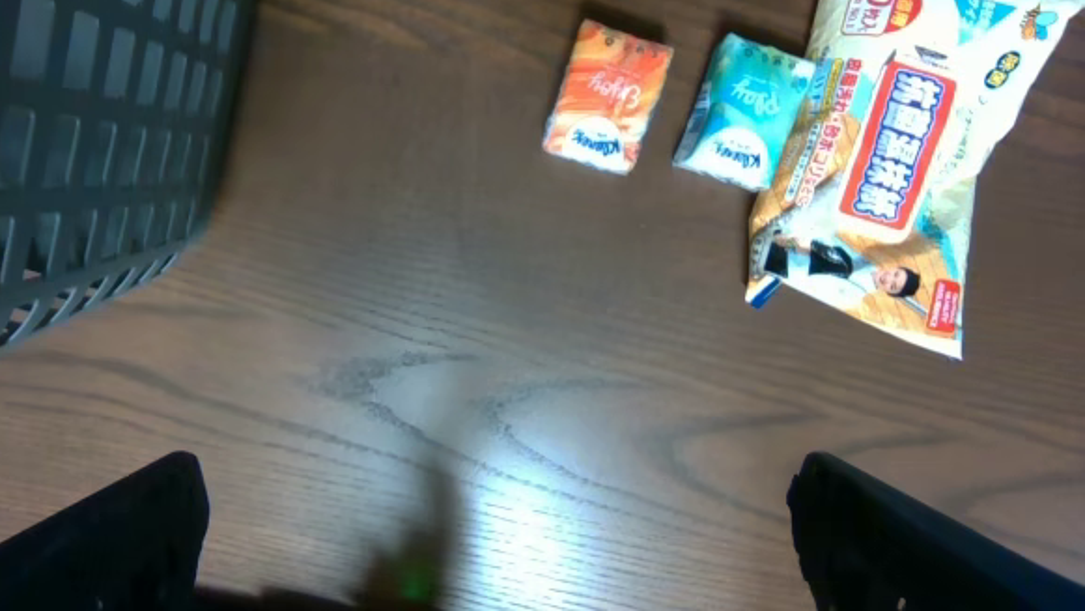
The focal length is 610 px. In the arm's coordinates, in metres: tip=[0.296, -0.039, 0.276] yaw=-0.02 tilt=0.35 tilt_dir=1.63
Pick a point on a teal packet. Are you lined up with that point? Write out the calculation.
Teal packet: at (759, 79)
Spot straight below the gripper: (503, 281)
Error right in the image ≈ 0.137 m
Error up in the image ≈ 0.117 m
Image right, in the arm's axes = (cos(yaw), sin(yaw)) = (cos(-0.02), sin(-0.02)) = (1.000, -0.020)
Image up, in the arm's axes = (-sin(yaw), cos(yaw)) = (0.020, 1.000)
Move = error right × image right + error up × image up = 0.137 × (1.000, -0.020) + 0.117 × (0.020, 1.000) = (0.139, 0.114) m
New position = tip + move = (0.296, -0.039) + (0.139, 0.114) = (0.435, 0.075) m
Length of the move = √(0.139² + 0.114²) = 0.180 m
Lined up (within 0.02 m)? 0.180 ≥ 0.02, so no
